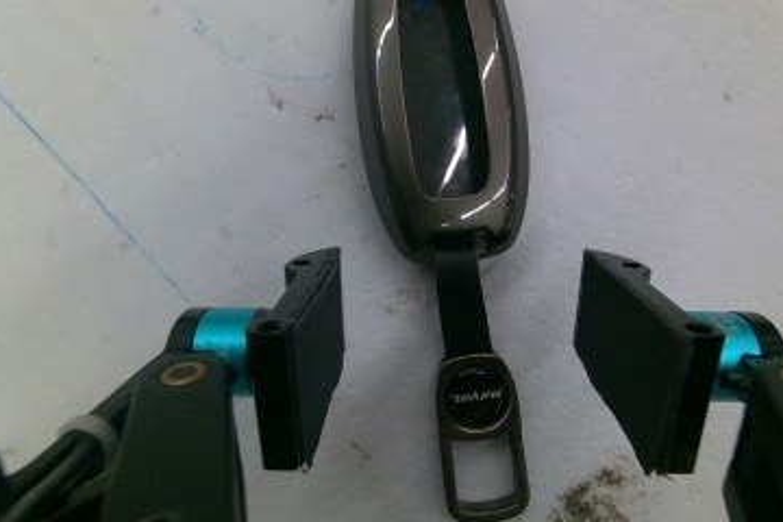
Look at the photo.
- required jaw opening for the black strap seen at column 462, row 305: 0.011 m
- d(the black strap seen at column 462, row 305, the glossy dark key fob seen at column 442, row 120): 0.045 m
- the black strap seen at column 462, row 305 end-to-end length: 0.029 m
